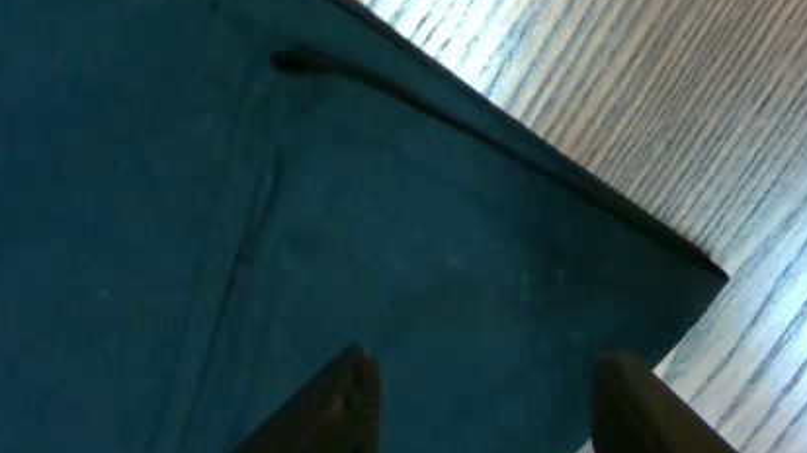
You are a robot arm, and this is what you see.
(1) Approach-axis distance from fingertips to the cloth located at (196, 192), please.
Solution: 119 mm
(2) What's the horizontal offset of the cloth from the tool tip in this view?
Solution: left by 99 mm
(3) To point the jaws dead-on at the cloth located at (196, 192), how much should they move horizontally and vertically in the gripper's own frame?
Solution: left by 99 mm; down by 32 mm
